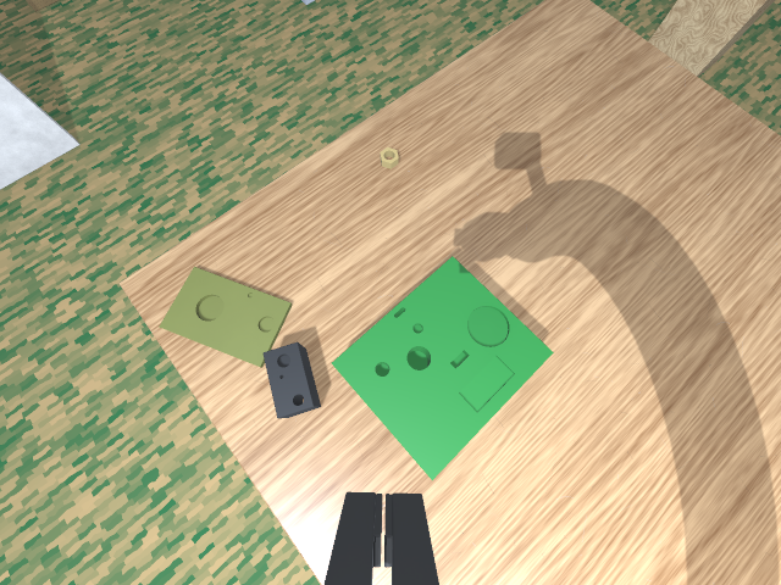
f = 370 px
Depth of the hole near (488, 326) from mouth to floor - 6 mm
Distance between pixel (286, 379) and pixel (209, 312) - 158 mm
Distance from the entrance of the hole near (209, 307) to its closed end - 7 mm
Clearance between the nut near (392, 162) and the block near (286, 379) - 294 mm
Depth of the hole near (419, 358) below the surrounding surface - 33 mm
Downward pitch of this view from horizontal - 72°
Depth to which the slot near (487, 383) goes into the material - 3 mm
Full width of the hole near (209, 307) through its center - 36 mm
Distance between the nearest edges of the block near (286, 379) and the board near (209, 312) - 10 mm
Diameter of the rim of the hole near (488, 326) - 49 mm
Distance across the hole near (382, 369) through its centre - 16 mm
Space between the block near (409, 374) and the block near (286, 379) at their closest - 31 mm
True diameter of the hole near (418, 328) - 12 mm
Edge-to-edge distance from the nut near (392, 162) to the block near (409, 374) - 185 mm
